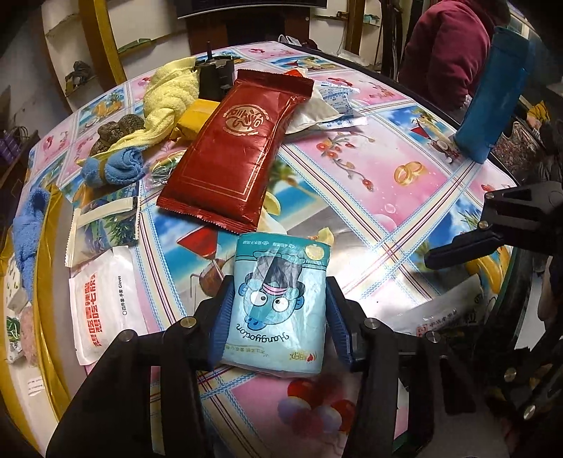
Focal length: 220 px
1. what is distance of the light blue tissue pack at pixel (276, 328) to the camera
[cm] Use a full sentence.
The light blue tissue pack at pixel (276, 328) is at a depth of 9.4 cm.
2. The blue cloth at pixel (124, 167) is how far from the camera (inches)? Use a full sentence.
From where the picture was taken, the blue cloth at pixel (124, 167) is about 6.4 in away.
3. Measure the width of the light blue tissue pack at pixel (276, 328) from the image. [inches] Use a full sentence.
The span of the light blue tissue pack at pixel (276, 328) from edge to edge is 1.8 in.
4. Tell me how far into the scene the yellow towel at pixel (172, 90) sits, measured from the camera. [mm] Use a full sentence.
The estimated depth of the yellow towel at pixel (172, 90) from the camera is 185 mm.
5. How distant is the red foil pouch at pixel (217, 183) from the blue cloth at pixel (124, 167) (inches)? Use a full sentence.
The distance separating the blue cloth at pixel (124, 167) and the red foil pouch at pixel (217, 183) is roughly 4.3 in.
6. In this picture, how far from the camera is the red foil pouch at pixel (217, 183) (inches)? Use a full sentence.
Looking through the camera, the red foil pouch at pixel (217, 183) is about 5.7 in away.
